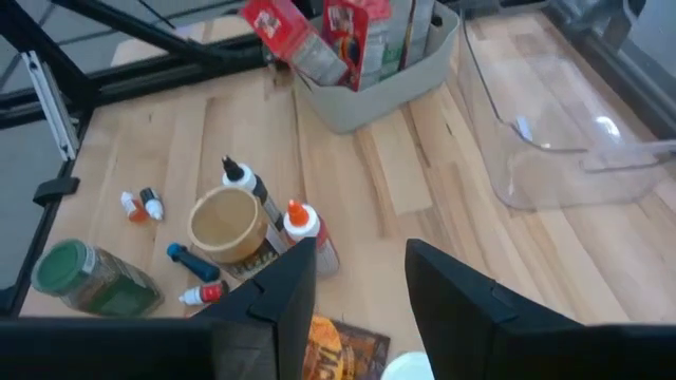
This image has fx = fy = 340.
- If a robot asked for the item further right, in the camera's view, chose wrongly, which did it take, the white lid at 409,362 or the green vial?
- The green vial
- If the gripper swept sideways toward the green vial, which of its sides, left or right, would the gripper reach first, as seen from the camera?
- Right
- Which way should the camera pan to push the green lid at 57,276 further from the centre of the view, left or right?
- Right
- Is it true that the green vial is closer to the camera than the white lid at 409,362?
- No
- Scanning this image left to right, as in English, would you reach the green lid at 57,276 after or before the centre?
- Before
- If the robot must leave behind whichever item appears nearer the bottom of the photo, which of the green vial or the white lid at 409,362 does it take?
- The green vial
